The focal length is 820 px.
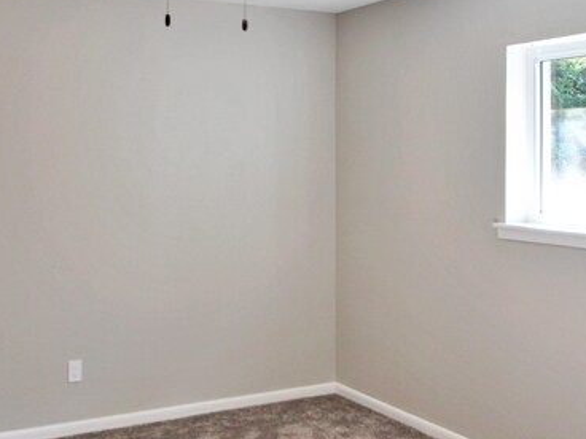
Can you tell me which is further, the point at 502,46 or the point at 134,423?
the point at 134,423

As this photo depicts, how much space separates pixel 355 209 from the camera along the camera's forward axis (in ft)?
15.6

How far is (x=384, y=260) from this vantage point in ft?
14.9

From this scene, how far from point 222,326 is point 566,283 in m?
2.03

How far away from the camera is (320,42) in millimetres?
4845

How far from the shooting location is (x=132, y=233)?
4.38 meters

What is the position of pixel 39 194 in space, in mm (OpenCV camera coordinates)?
(-1257, -121, 4152)

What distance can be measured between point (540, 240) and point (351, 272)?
5.09ft

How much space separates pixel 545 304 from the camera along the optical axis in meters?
3.46

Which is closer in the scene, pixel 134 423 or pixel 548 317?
pixel 548 317

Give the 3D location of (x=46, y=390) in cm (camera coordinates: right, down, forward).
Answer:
(-125, 87, 422)

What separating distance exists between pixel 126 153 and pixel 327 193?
1.23m

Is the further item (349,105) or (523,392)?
(349,105)

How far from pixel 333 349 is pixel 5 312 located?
1899mm

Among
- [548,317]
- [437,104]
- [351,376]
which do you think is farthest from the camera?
[351,376]

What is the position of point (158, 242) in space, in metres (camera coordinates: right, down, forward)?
(-0.72, 0.13, 4.45)

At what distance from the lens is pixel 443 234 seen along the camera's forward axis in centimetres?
407

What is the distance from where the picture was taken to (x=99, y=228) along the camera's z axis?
4299 millimetres

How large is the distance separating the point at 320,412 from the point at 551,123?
6.72 feet

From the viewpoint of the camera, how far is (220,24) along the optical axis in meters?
4.55

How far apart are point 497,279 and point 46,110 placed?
7.70ft

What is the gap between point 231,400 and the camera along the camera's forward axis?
15.3ft

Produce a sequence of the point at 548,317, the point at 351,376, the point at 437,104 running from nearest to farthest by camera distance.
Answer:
the point at 548,317, the point at 437,104, the point at 351,376
